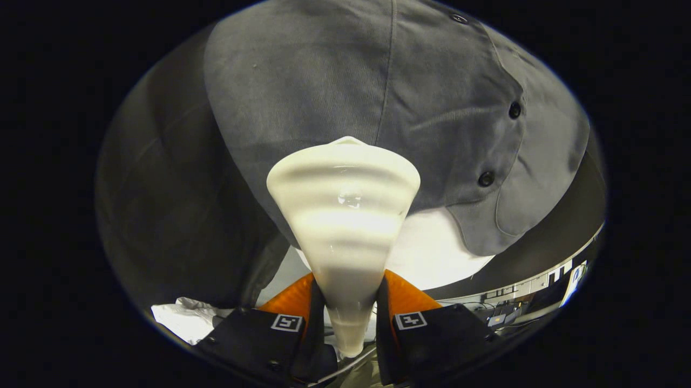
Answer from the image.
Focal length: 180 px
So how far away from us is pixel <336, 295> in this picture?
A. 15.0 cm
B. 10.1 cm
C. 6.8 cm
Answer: B
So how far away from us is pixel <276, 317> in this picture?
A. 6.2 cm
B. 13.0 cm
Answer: A
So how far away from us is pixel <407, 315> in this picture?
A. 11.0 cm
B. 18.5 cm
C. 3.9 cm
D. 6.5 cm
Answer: D
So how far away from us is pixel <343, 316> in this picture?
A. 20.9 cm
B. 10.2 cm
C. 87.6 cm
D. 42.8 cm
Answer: B
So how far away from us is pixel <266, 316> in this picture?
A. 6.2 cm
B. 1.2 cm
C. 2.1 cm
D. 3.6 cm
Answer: A
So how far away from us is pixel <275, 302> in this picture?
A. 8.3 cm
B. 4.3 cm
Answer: A
